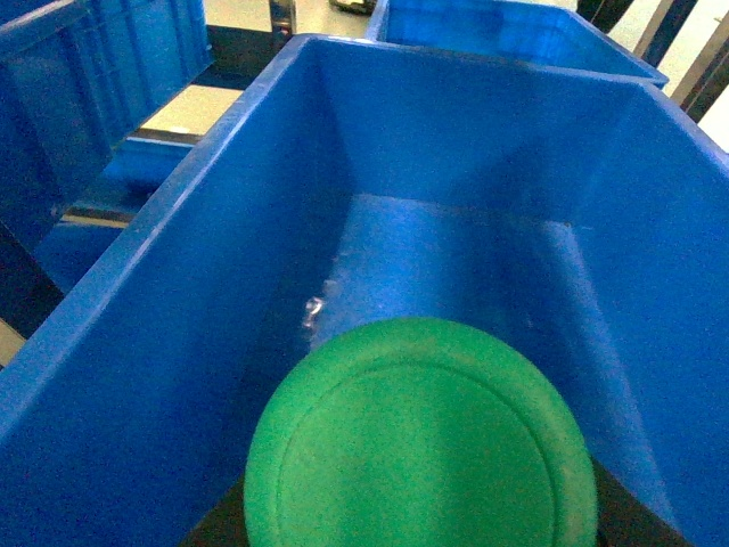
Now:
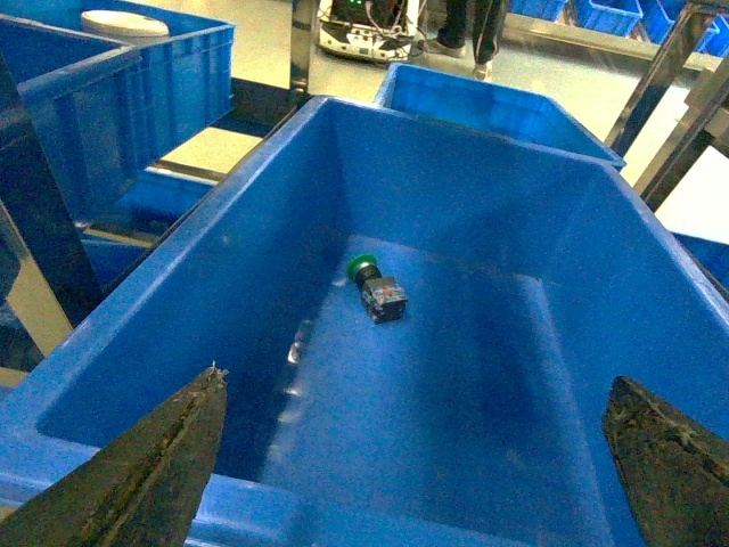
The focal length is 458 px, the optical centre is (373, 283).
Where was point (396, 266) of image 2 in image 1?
[407, 225]
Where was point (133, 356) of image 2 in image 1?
[77, 402]
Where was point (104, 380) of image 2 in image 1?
[32, 446]
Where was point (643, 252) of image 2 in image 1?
[700, 187]
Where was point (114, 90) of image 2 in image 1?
[62, 54]
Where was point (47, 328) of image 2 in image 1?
[7, 348]
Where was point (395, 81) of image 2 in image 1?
[390, 9]
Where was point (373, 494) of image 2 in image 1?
hidden
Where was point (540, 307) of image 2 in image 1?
[572, 256]
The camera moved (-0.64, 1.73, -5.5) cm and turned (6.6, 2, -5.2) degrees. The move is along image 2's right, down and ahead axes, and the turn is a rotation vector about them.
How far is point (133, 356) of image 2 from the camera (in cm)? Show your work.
In image 1: (77, 402)
Lens distortion: small
With the camera's turn undone = (77, 402) rotated by (-6.6, -2, 5.2) degrees = (30, 434)
Shift in x = 30 - 133 = -103 px
Pixels from centre = 30 - 373 = -343 px
Depth = (focal length · move right - pixels from centre · move ahead) / shift = (458 · (-0.64) - (-343) · (-5.5)) / (-103) = (-293.12 - 1886.5) / (-103) = -2179.62 / (-103) = 21.2 cm
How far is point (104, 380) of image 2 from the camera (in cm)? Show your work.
In image 1: (32, 446)
Lens distortion: small
With the camera's turn undone = (32, 446) rotated by (-6.6, -2, 5.2) degrees = (-27, 478)
Shift in x = -27 - 104 = -131 px
Pixels from centre = -27 - 373 = -400 px
Depth = (focal length · move right - pixels from centre · move ahead) / shift = (458 · (-0.64) - (-400) · (-5.5)) / (-131) = (-293.12 - 2200) / (-131) = -2493.12 / (-131) = 19.0 cm
